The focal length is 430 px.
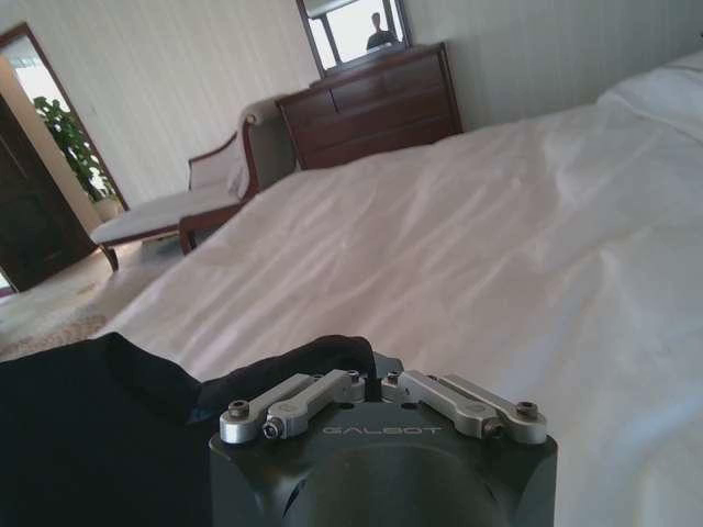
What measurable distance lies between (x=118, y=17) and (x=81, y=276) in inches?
86.27

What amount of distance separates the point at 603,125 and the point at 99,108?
408.0 cm

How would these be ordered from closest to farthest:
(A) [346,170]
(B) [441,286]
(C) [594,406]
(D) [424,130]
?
(C) [594,406], (B) [441,286], (A) [346,170], (D) [424,130]

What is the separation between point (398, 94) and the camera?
2.669 m

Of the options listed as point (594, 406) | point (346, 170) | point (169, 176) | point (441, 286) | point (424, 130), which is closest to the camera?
point (594, 406)

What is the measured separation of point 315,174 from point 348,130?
4.949 ft

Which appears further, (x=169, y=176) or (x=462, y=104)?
(x=169, y=176)

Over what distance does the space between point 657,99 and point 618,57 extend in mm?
2216

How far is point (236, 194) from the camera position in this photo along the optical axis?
10.029 ft

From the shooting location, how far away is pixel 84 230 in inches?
180.69

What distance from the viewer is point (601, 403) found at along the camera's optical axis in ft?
1.147

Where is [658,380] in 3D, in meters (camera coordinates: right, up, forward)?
(0.254, -0.093, 0.348)

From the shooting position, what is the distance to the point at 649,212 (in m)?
0.549

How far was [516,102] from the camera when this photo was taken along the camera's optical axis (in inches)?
115.96

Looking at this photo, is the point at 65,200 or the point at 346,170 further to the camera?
the point at 65,200

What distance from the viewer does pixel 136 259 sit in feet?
12.246

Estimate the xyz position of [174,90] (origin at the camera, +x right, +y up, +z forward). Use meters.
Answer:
(-1.411, 1.445, 3.497)

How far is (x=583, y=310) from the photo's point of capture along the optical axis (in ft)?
1.462

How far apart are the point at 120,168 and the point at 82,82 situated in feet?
2.481

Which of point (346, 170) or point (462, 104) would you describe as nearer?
point (346, 170)

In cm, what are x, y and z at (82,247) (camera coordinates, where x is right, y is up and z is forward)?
(-279.8, 20.7, 453.7)

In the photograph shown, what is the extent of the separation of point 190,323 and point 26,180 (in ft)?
14.997

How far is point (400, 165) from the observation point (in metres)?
1.210
